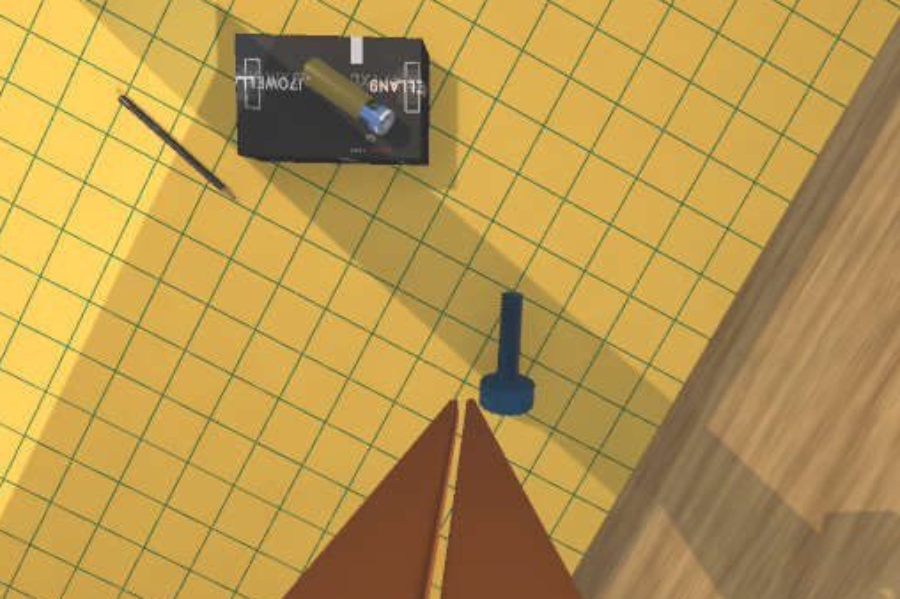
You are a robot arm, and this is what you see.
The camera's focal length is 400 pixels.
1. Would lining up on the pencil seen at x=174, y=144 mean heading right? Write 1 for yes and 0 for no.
0
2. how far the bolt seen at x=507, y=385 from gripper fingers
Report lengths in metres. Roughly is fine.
approximately 0.23 m
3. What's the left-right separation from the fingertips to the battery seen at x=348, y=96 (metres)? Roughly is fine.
left by 0.10 m
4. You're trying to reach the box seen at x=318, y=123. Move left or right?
left
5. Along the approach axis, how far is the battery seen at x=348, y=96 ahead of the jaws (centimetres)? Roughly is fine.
approximately 20 cm
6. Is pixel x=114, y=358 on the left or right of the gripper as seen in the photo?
left
